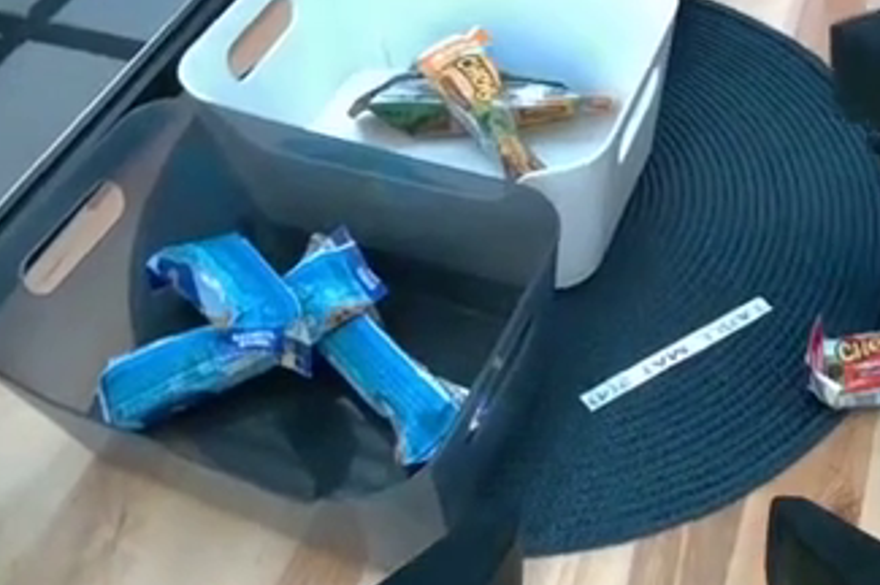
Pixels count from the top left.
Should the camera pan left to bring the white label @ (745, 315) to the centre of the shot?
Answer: No
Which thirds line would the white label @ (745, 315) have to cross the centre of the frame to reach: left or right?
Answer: Left
